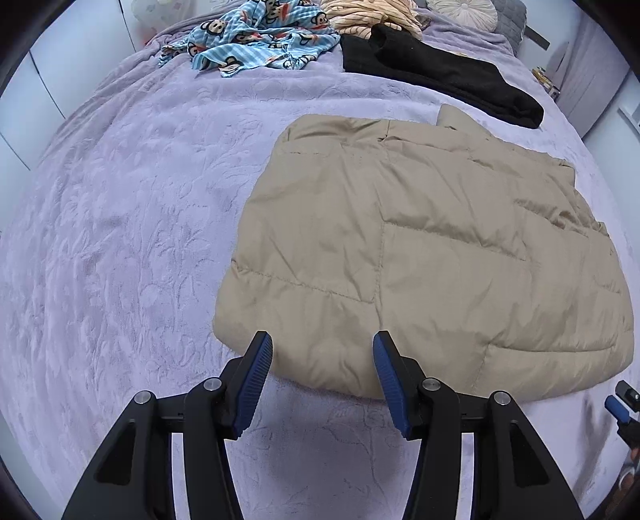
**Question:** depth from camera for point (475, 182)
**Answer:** The depth is 6.5in.

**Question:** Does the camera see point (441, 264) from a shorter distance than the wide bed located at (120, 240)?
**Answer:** yes

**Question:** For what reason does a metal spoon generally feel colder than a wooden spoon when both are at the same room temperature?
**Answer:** Metal conducts heat away from the hand more quickly than wood does.

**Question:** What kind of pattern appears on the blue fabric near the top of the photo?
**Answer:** A colourful cartoon-like print

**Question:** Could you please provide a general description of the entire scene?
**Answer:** The photo shows a bed with a pale purple cover, on which a beige quilted item is spread out. Several other pieces of fabric, including a black one and a blue printed one, lie toward the far side. Black gripper jaws with blue pads extend into view from the bottom edge.

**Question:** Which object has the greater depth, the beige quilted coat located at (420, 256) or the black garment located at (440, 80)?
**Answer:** It's the black garment.

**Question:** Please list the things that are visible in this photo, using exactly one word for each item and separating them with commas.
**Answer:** Bed, bedspread, garments, cushion, gripper, curtain

